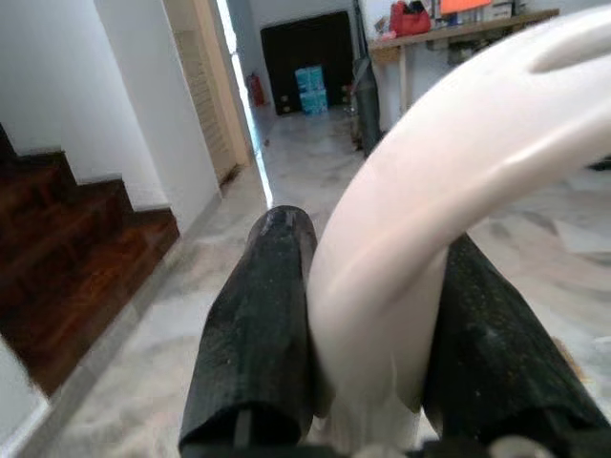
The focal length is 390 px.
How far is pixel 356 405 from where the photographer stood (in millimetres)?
64

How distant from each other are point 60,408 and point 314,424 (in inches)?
47.14

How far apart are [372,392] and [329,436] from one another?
16 mm

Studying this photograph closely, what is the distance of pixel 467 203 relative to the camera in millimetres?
57

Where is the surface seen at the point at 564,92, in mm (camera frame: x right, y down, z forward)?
(36, -18, 54)

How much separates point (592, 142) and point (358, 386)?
0.050 m

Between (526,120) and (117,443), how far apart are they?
3.737 feet

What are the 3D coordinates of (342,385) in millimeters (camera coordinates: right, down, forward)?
(6, 26, 62)

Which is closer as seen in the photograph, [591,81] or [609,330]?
[591,81]

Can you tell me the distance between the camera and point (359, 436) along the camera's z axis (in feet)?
0.226

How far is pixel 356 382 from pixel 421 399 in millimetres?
15

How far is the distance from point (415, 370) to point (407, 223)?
24 millimetres

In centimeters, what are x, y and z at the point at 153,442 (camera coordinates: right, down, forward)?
(-36.3, 52.3, 91.3)

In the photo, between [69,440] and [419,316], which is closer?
[419,316]

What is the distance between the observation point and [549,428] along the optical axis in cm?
6.1

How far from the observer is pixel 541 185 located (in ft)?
0.198

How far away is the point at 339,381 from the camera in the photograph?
61 mm

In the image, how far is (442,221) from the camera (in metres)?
0.058

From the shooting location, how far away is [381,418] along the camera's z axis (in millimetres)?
66

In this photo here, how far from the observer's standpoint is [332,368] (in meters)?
0.060

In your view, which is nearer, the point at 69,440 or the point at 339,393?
the point at 339,393
